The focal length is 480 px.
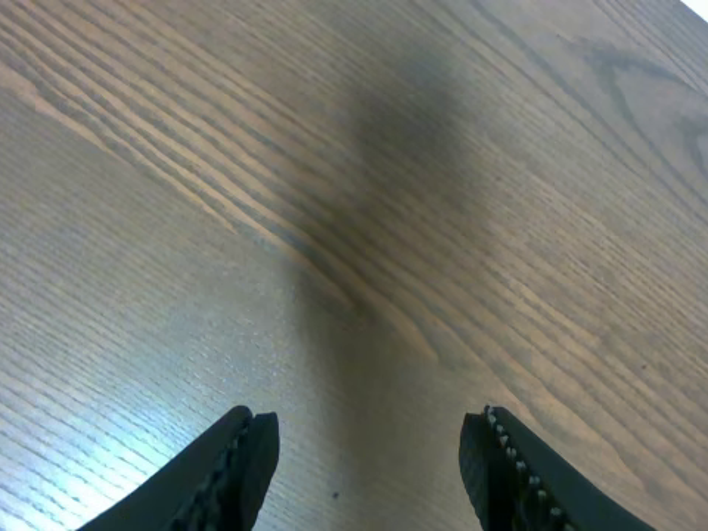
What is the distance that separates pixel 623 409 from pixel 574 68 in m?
0.236

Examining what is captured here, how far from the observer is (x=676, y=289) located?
0.324 m

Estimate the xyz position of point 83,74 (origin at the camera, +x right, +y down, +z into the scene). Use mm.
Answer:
(-147, -104, 262)

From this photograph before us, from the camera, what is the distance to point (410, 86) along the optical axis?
0.304 meters

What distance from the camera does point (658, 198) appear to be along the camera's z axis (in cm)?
33.3

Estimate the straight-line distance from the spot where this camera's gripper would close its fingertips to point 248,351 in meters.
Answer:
0.173

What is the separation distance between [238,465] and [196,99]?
0.248m

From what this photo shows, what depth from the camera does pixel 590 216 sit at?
1.044ft

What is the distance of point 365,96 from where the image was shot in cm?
29.6

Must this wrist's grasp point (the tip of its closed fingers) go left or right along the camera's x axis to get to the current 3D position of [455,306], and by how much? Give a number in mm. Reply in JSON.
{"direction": "right", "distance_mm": 59}

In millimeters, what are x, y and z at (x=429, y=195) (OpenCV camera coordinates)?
(47, -43, 295)

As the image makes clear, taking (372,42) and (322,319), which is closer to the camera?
(322,319)

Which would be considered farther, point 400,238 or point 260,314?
point 400,238

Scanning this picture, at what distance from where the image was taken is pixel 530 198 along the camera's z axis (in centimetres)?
31.0

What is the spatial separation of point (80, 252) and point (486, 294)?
22.6 centimetres

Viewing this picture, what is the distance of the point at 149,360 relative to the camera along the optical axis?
247 mm

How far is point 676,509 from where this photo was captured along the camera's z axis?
0.976 ft

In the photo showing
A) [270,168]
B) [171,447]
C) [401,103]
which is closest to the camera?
[171,447]

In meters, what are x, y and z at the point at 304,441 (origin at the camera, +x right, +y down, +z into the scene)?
(-0.026, 0.094, 0.256)

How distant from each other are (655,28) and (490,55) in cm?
15.0

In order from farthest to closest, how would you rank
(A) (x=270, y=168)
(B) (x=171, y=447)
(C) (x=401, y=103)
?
1. (C) (x=401, y=103)
2. (A) (x=270, y=168)
3. (B) (x=171, y=447)

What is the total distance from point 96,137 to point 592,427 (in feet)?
1.098

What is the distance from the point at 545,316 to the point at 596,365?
0.155 ft

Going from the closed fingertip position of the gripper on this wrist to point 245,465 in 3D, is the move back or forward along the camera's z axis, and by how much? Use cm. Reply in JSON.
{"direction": "back", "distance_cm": 2.5}

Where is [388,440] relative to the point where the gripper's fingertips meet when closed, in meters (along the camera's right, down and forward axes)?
(0.017, 0.064, 0.171)

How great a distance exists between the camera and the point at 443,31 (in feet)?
1.037
